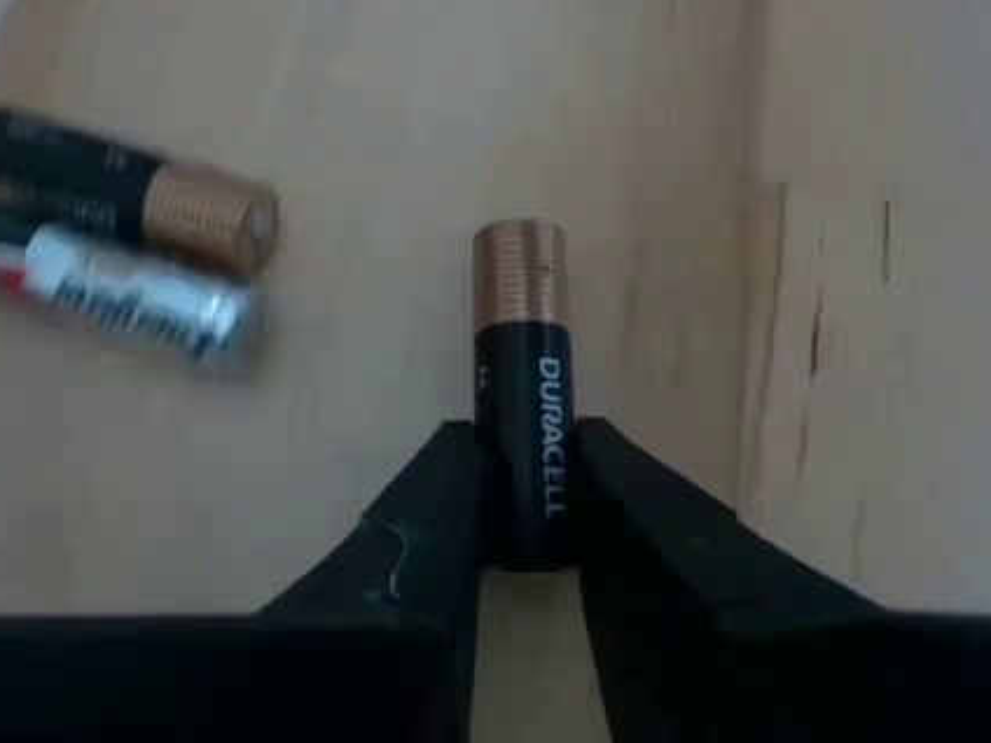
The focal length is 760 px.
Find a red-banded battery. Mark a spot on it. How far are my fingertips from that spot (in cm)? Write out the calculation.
Where the fingertips would meet: pixel (516, 457), depth ≈ 10.9 cm
Red-banded battery: pixel (143, 297), depth ≈ 10.9 cm
Ahead = object depth − fingertip depth = 10.9 − 10.9 = 0.0 cm
Right of the fingertips ≈ -5.4 cm
Down from the fingertips ≈ -2.3 cm
Distance = √(ahead² + right² + down²) = √(0.0² + (-5.4)² + (-2.3)²) = 5.9 cm
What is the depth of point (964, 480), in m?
0.108
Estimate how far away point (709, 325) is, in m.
0.117
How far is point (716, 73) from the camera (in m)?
0.130
